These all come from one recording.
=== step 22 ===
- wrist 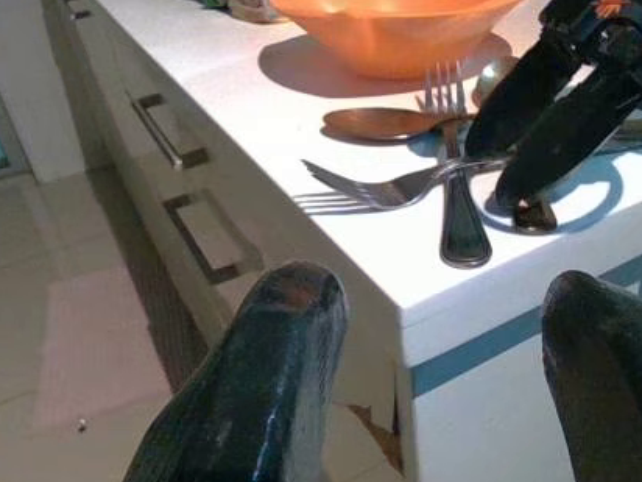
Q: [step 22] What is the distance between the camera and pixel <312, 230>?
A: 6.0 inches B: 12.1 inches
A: B
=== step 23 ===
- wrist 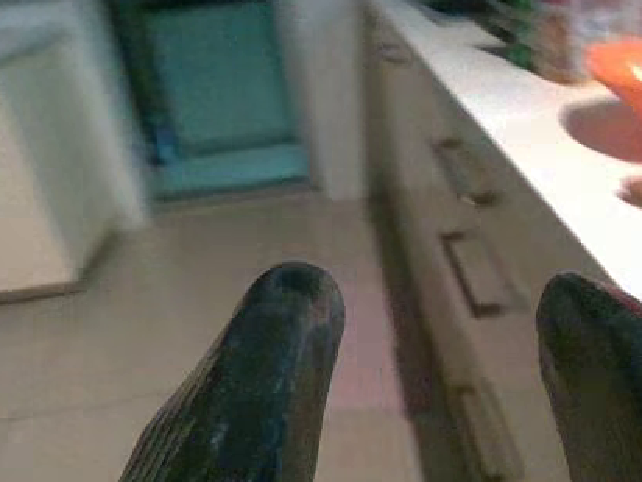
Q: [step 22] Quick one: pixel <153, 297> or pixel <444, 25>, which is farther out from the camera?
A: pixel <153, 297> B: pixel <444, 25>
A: A
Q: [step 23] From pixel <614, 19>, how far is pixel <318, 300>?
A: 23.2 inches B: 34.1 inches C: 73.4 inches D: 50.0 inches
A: A
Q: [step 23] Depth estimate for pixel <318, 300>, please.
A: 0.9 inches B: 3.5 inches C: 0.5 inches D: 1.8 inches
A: B
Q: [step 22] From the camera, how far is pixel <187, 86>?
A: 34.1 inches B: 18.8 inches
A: B
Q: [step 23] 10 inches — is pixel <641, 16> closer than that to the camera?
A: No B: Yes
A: A
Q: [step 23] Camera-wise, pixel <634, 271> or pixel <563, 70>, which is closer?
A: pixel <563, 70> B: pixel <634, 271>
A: B
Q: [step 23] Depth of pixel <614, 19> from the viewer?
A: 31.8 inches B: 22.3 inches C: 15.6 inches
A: B
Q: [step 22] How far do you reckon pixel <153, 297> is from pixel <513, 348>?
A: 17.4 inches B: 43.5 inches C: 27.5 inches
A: B
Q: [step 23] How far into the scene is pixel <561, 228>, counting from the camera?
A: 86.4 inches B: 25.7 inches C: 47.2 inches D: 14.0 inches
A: D
